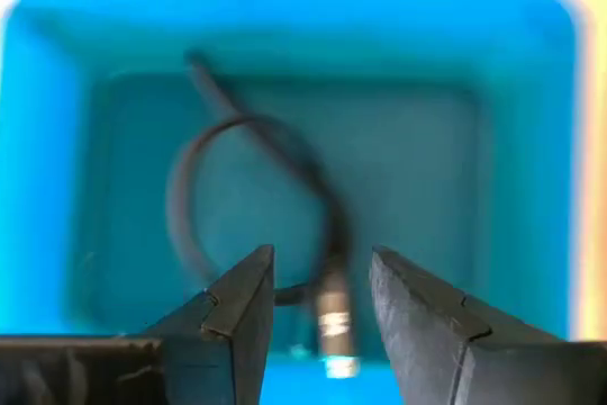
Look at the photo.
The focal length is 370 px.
Estimate the straight-line distance from the gripper tips to the teal bin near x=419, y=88. (in inches)
5.8
